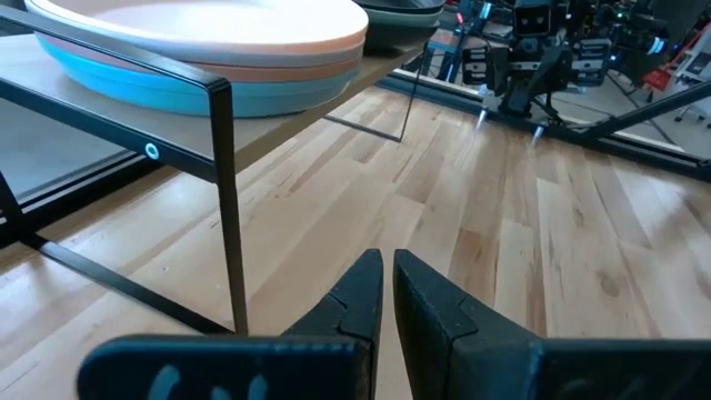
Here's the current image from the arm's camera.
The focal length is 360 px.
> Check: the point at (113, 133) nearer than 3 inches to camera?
Nope.
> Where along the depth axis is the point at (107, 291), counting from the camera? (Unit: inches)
10.1 inches.
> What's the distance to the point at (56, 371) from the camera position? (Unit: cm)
20.8 centimetres.
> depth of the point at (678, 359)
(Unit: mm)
36 millimetres.
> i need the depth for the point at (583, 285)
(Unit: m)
0.349 metres.
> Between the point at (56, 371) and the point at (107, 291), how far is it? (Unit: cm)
5.9 centimetres.
